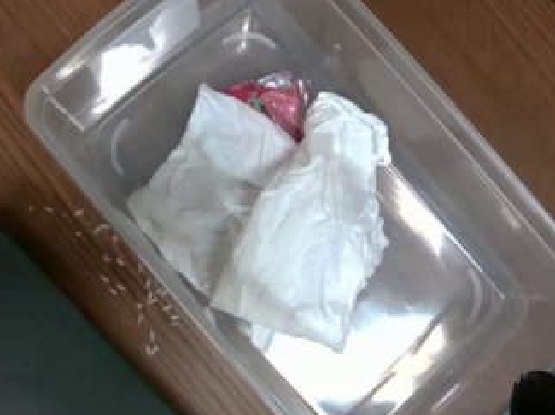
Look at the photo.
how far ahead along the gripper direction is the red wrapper Approx. 31.0 centimeters
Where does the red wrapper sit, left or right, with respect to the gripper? Right
